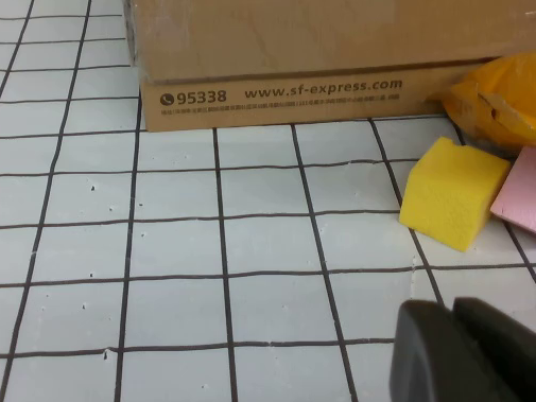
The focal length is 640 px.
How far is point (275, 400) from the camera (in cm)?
26.9
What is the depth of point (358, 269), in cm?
32.0
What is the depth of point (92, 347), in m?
0.293
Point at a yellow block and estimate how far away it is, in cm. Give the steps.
Position in the image: (454, 184)
Edge pixels: (431, 237), (470, 147)
Apparent size = sqrt((470 - 431)**2 + (237 - 147)**2) = 98 px
Actual size ~ 4.9 cm
Depth = focal length * actual size / apparent size = 640 * 4.9 / 98 = 32.0 cm
